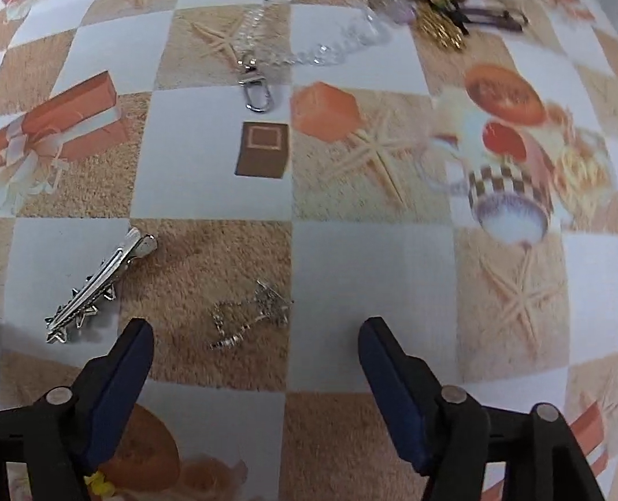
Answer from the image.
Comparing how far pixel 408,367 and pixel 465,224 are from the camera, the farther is pixel 465,224.
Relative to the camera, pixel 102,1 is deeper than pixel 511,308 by 0.024 m.
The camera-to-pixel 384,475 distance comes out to 0.116 m.
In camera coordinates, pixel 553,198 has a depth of 0.146 m.
